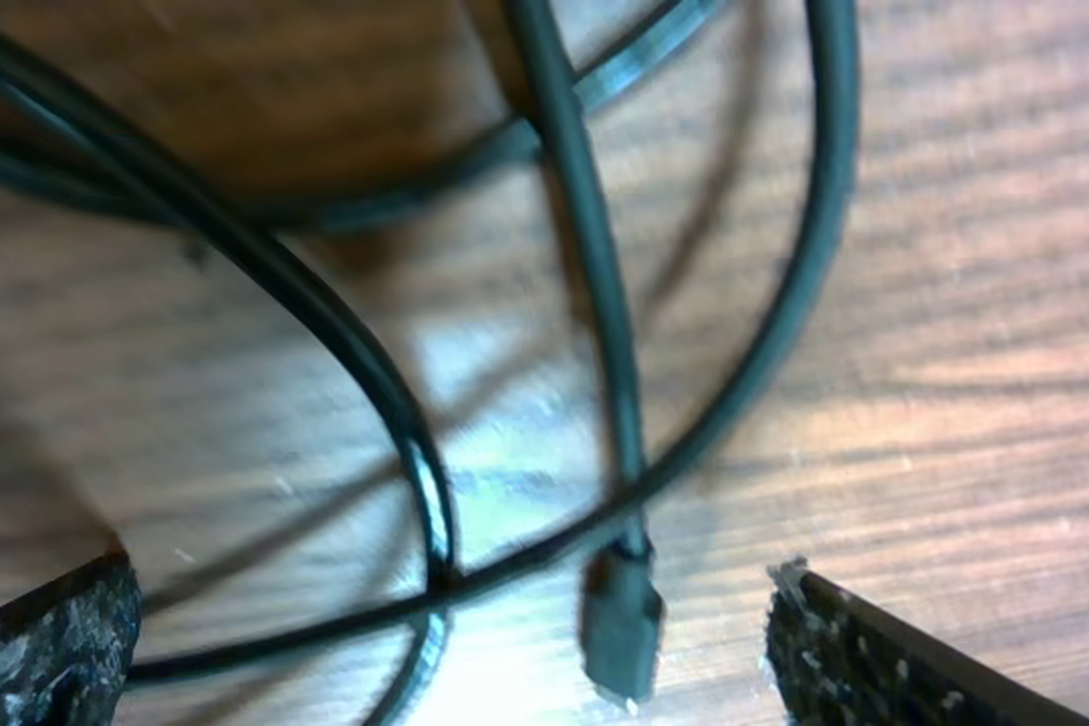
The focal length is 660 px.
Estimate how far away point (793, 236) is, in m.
0.083
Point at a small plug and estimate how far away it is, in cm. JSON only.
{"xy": [622, 597], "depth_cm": 11.2}
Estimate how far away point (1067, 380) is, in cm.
10.4
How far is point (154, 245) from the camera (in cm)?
7.1
